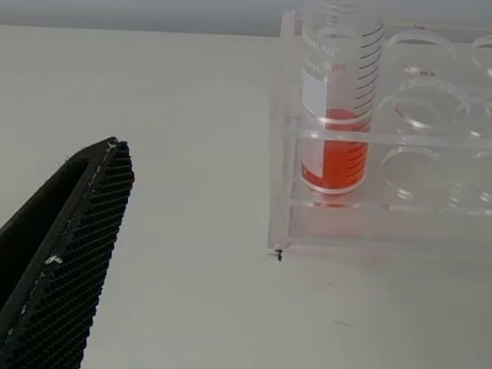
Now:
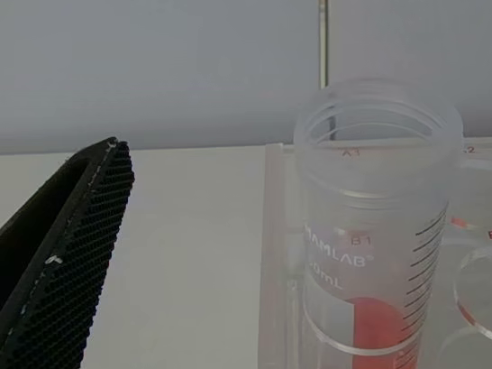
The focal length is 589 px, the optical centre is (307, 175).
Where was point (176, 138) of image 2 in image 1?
[212, 27]
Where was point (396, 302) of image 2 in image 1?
[352, 84]
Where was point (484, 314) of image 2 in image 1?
[426, 153]
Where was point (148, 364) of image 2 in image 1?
[189, 165]
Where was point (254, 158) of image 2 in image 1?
[272, 46]
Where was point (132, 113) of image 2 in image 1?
[180, 3]
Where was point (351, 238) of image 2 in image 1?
[328, 35]
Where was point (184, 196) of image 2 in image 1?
[217, 66]
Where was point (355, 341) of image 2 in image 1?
[328, 111]
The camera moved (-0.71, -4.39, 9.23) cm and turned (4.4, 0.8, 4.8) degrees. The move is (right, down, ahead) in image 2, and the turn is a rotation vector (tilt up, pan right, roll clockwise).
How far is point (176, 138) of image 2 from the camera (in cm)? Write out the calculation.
Match in image 1: (212, 27)
Lens distortion: small
Without the rotation = (212, 27) rotated by (-4.4, -0.8, -4.8) degrees = (195, 83)
Disparity in y = 83 - 138 = -55 px
Pixels from centre = 83 - 175 = -92 px
Depth = (focal length * move down - pixels from centre * move ahead) / disparity = (589 * (-4.39) - (-92) * 9.23) / (-55) = (-2585.71 - (-849.16)) / (-55) = -1736.55 / (-55) = 31.6 cm
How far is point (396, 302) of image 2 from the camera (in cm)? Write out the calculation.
Match in image 1: (352, 84)
Lens distortion: small
Without the rotation = (352, 84) rotated by (-4.4, -0.8, -4.8) degrees = (338, 127)
Disparity in y = 127 - 302 = -175 px
Pixels from centre = 127 - 175 = -48 px
Depth = (focal length * move down - pixels from centre * move ahead) / disparity = (589 * (-4.39) - (-48) * 9.23) / (-175) = (-2585.71 - (-443.04)) / (-175) = -2142.67 / (-175) = 12.2 cm
